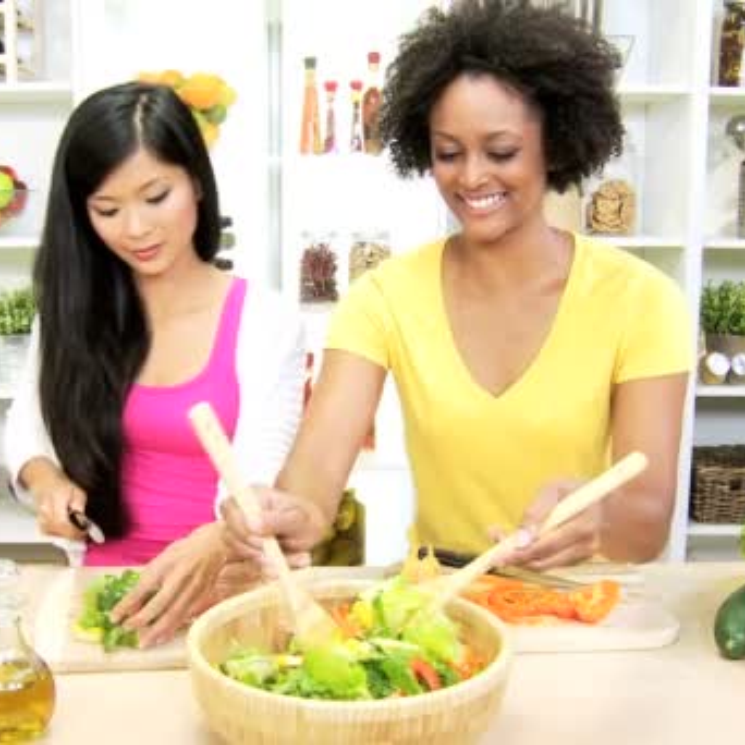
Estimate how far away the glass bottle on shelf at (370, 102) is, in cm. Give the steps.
Edges: (371, 50), (370, 153)
True size: about 28.5 cm
Apparent size = sqrt((371 - 370)^2 + (153 - 50)^2) = 103 px
Focal length: about 1080 px
Depth = focal length * true size / apparent size = 1080 * 28.5 / 103 = 298.8 cm
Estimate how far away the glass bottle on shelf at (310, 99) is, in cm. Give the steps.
Edges: (310, 56), (310, 154)
True size: about 27.1 cm
Apparent size = 154 - 56 = 98 px
Depth = focal length * true size / apparent size = 1080 * 27.1 / 98 = 298.7 cm
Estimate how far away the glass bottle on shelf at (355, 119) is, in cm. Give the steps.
Edges: (356, 79), (356, 152)
True size: about 20.2 cm
Apparent size = 152 - 79 = 73 px
Depth = focal length * true size / apparent size = 1080 * 20.2 / 73 = 298.8 cm
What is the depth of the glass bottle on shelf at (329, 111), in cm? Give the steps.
Edges: (331, 79), (330, 152)
True size: about 20.5 cm
Apparent size = sqrt((331 - 330)^2 + (152 - 79)^2) = 73 px
Depth = focal length * true size / apparent size = 1080 * 20.5 / 73 = 303.3 cm
